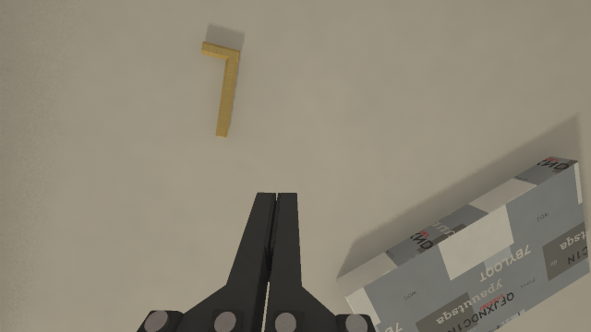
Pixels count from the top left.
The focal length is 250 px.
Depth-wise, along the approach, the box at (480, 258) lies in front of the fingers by 3.1 inches.
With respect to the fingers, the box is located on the right.
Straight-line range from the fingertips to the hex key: 4.2 inches.
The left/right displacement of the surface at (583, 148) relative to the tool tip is 11.8 inches to the right.
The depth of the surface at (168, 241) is 7.6 inches.
